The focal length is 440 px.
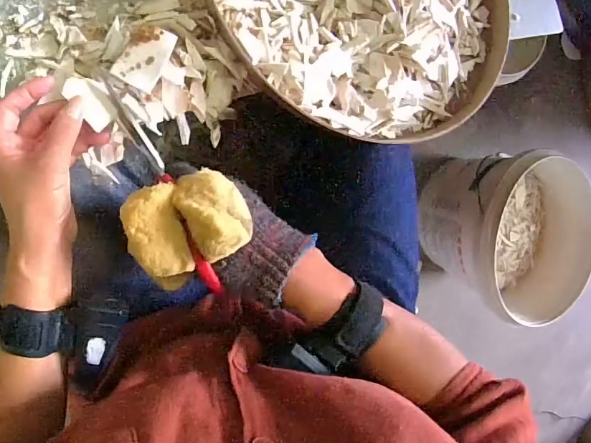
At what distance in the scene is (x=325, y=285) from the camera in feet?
1.009

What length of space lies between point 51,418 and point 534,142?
1.096m

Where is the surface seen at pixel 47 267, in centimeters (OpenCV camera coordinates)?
(-16.3, 3.2, 26.0)

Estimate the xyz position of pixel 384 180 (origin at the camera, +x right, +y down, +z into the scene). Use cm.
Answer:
(8.7, -3.8, 42.3)

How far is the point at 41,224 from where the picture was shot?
252mm

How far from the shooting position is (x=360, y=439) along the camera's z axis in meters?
0.216

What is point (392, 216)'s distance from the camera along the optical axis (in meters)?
0.423

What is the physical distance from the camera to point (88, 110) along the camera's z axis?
28.5 cm

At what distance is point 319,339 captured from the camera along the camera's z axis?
34.7 cm

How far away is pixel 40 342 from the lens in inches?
10.14

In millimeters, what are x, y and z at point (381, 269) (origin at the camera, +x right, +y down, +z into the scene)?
(83, 43, 412)

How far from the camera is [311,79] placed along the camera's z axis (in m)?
0.344

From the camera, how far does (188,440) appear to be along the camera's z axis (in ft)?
0.695
